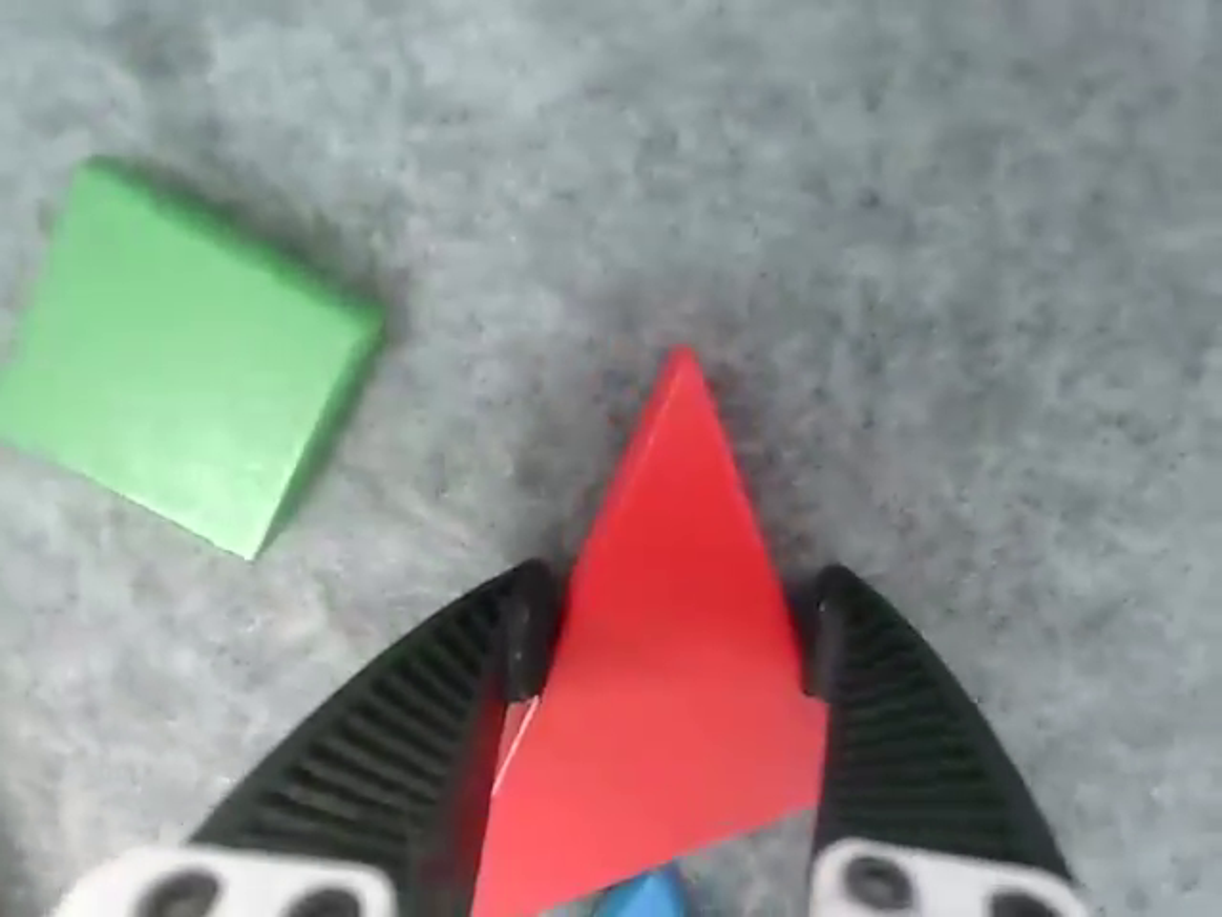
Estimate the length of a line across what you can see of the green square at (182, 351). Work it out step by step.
Physical span ≈ 3.6 cm
Endpoints: (114, 490), (242, 231)
Span in pixels = √((242 - 114)² + (490 - 231)²) = 289 px
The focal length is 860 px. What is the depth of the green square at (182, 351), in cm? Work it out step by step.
Distance = focal length · physical span / span in pixels = 860 · 3.6 / 289 = 10.7 cm
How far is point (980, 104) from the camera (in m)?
0.10
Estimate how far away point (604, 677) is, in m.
0.12
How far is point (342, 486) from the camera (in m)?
0.12
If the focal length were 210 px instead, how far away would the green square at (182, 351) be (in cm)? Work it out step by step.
Distance = focal length · physical span / span in pixels = 210 · 3.6 / 289 = 2.6 cm
